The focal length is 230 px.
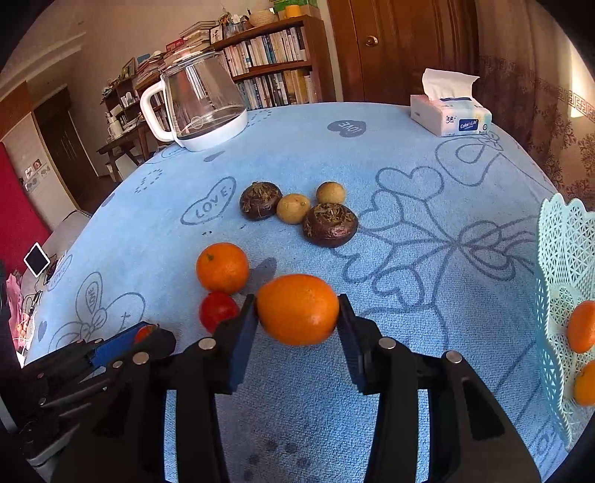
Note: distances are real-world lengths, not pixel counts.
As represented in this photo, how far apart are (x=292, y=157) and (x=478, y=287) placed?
249 mm

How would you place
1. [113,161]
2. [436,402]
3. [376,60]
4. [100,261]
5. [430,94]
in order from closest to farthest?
[436,402] < [100,261] < [430,94] < [376,60] < [113,161]

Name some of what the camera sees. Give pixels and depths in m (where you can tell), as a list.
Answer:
- basket (558, 260)
- desk (428, 230): 0.163 m

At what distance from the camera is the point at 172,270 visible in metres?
0.190

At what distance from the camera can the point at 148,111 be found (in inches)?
13.01

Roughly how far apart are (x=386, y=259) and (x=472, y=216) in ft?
0.340

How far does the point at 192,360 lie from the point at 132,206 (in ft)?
1.051

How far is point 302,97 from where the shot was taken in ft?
3.499

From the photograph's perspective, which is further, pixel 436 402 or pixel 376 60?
pixel 376 60

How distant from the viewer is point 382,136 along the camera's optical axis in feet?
0.923

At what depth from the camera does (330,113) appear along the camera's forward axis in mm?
374

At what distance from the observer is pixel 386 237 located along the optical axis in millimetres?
169

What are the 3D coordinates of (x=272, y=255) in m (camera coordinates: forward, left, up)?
(0.181, 0.018, -0.010)

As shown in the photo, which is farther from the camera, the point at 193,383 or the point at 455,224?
the point at 455,224

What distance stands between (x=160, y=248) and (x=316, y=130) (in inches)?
10.84

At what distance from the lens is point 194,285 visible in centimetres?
17.4

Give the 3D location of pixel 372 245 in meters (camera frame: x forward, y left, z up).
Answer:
(0.168, -0.059, -0.001)

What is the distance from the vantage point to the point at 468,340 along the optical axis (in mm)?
103
